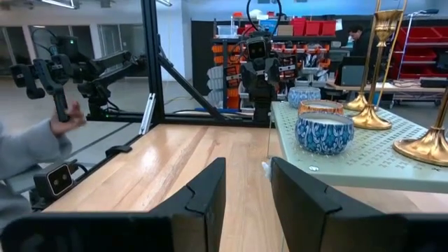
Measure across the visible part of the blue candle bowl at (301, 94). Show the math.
Physical size: about 6.0 cm
Edges: (288, 97), (320, 97)
Size in the image = 320 - 288 = 32 px
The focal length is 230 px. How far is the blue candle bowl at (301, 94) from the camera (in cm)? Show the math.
Distance = focal length * physical size / size in the image = 230 * 6.0 / 32 = 43.1 cm
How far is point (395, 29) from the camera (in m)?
0.307
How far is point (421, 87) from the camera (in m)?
2.148
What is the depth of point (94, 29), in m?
4.658
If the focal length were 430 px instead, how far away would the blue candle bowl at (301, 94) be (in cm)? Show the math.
Distance = focal length * physical size / size in the image = 430 * 6.0 / 32 = 80.6 cm
